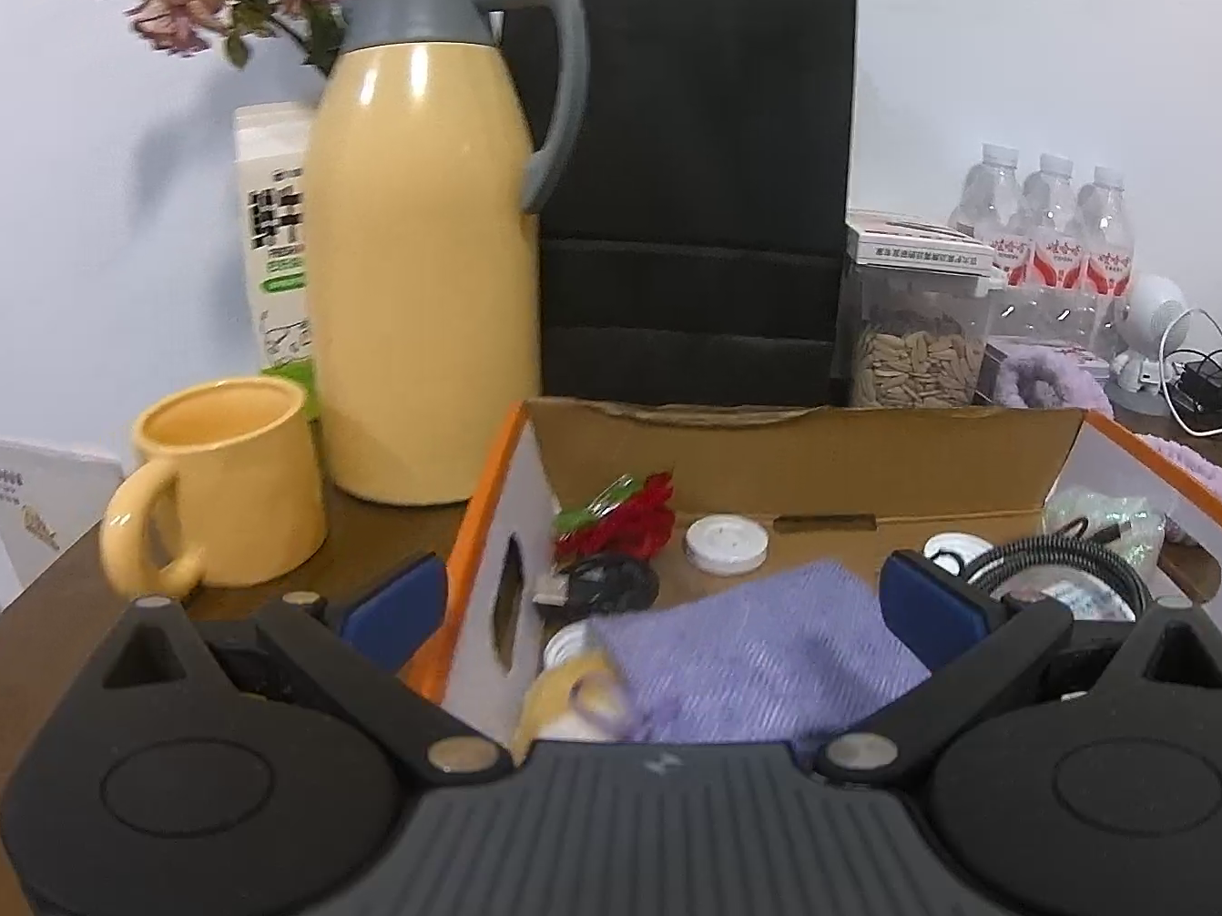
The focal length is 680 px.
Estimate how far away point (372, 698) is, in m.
0.067
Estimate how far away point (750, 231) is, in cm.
46.9
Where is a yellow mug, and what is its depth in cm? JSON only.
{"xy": [226, 481], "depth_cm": 25.9}
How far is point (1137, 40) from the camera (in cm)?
49.9
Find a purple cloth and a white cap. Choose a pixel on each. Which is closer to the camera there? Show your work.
Purple cloth: pixel (793, 657), depth: about 17.8 cm
White cap: pixel (727, 546), depth: about 32.6 cm
Depths: 17.8 < 32.6
Answer: purple cloth
